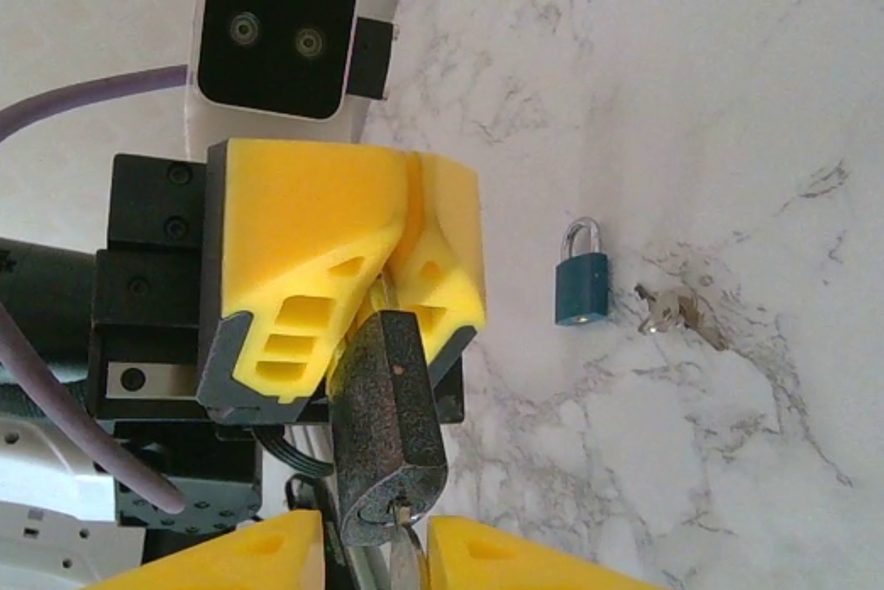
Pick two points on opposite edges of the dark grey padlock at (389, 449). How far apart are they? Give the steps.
True size ≈ 3.4 cm
Opposite edges: (378, 312), (396, 529)
Size in pixels = √((396 - 378)² + (529 - 312)²) = 218 px
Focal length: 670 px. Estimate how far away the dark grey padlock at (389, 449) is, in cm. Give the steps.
Depth = focal length · true size / size in pixels = 670 · 3.4 / 218 = 10.4 cm
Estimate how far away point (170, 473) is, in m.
0.26
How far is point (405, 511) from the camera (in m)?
0.10
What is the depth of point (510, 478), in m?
0.29
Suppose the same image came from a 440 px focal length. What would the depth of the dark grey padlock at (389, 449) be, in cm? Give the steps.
Depth = focal length · true size / size in pixels = 440 · 3.4 / 218 = 6.9 cm
